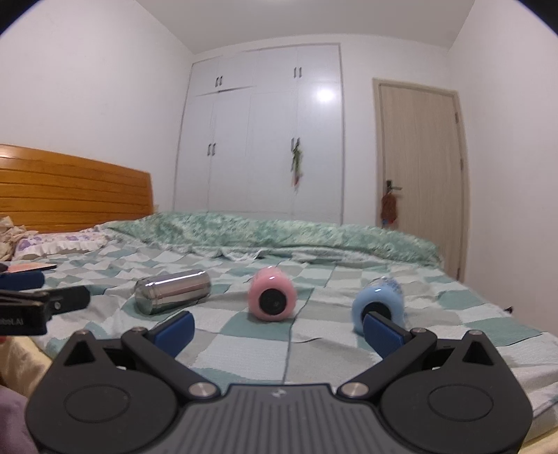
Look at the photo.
Please report the distance between the lens and the point at x=460, y=255. Answer in m. A rough figure will do. Answer in JSON. -> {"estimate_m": 2.0}
Give a pixel on a wooden headboard, and its distance along the optical axis in m. Answer in JSON. -> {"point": [73, 196], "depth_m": 1.3}
What's the distance to the pink cup from the camera position (m)? A rough figure will do. Answer in JSON. -> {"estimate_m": 0.4}
